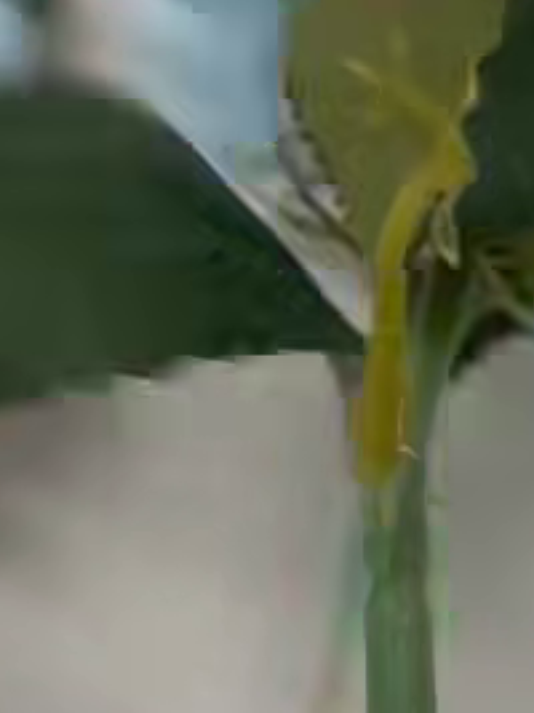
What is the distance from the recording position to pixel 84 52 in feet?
0.949

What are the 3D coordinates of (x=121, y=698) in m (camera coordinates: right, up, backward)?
(-0.033, -0.079, -0.256)

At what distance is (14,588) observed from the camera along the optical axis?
27.2 centimetres

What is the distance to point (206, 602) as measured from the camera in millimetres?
251

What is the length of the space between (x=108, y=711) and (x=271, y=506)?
6.2 centimetres

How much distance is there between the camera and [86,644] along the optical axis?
0.859 feet

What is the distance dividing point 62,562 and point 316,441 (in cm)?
7.1

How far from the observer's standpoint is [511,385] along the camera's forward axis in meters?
0.230

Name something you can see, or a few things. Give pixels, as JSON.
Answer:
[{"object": "blue flowers", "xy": [217, 17]}]

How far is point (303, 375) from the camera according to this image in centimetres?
25.0

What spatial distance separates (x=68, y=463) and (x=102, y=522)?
0.058 ft

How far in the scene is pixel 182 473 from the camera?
0.259 m

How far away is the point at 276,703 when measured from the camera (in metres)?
0.241

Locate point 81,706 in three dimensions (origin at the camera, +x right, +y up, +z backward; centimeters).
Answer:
(-4.3, -8.2, -26.0)
